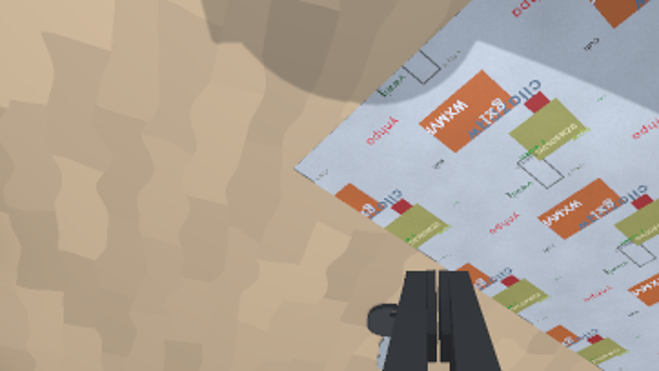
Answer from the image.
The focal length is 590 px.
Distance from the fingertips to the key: 0.144 m.
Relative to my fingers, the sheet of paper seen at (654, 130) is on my right.
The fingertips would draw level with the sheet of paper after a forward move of 0.078 m.
